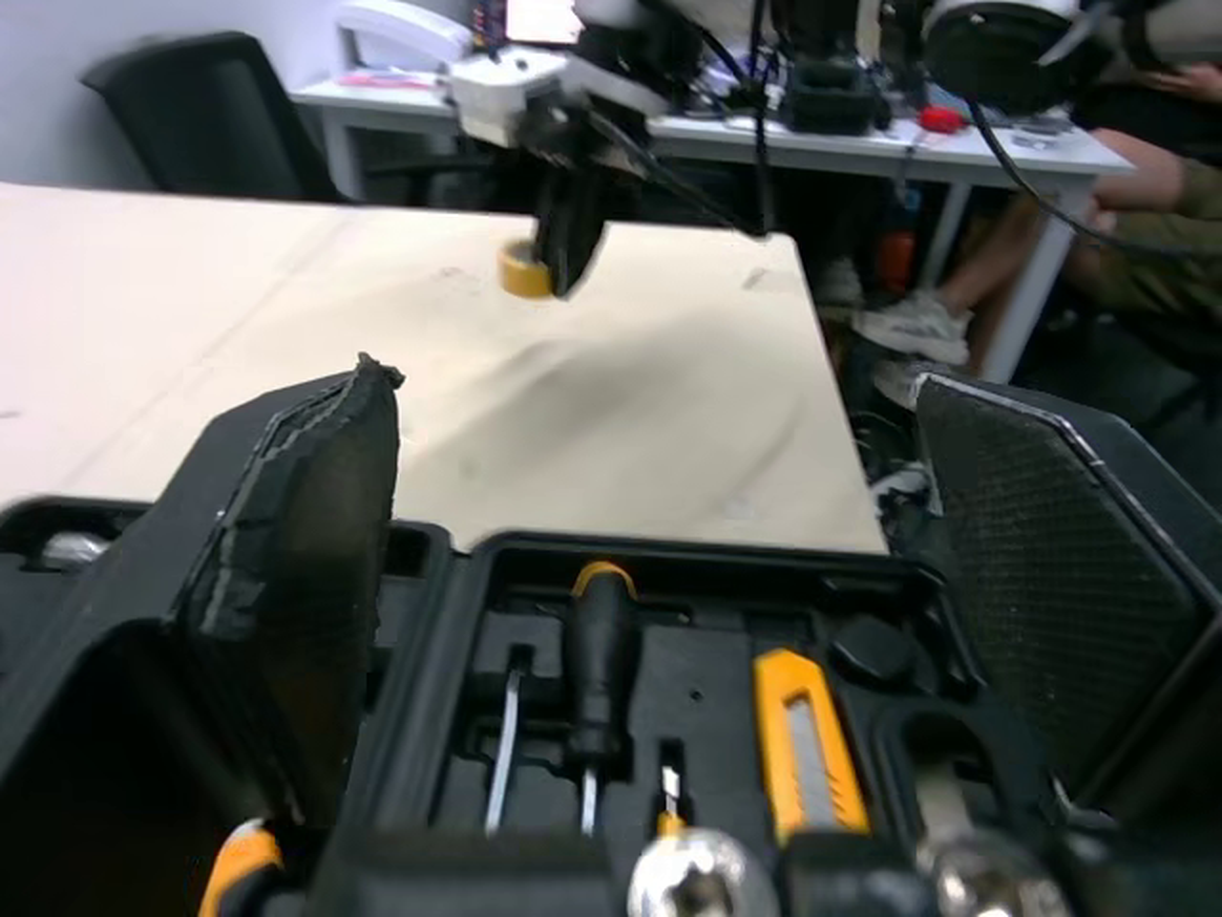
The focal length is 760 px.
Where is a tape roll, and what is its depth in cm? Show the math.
Pixel: (524, 276)
Endpoints: (499, 269), (547, 269)
Apparent size = 547 - 499 = 48 px
Actual size ≈ 2.8 cm
Depth = focal length × actual size / apparent size = 760 × 2.8 / 48 = 44.3 cm
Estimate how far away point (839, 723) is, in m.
0.24
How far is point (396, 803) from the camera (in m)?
0.21
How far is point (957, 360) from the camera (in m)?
1.39
